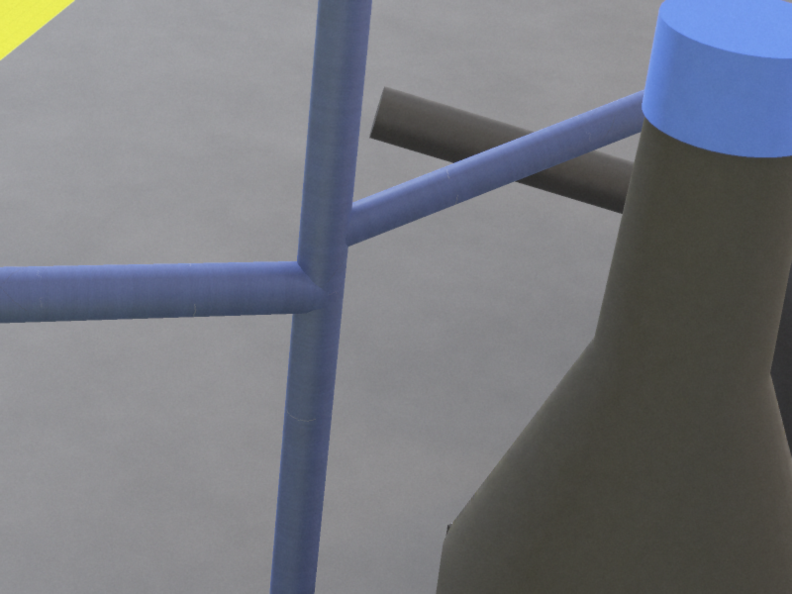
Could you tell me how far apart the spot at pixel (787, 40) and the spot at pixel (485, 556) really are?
Roughly 110 mm in a straight line.
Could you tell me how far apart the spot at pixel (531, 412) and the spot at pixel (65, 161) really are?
Roughly 303 mm in a straight line.
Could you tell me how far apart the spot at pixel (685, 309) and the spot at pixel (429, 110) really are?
Roughly 414 mm in a straight line.
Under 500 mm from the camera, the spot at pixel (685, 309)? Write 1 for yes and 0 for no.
1
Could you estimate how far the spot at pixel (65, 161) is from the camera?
It's roughly 903 mm from the lens.
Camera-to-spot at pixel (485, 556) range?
I'd say 326 mm.
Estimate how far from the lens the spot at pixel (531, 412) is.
It's roughly 739 mm from the lens.
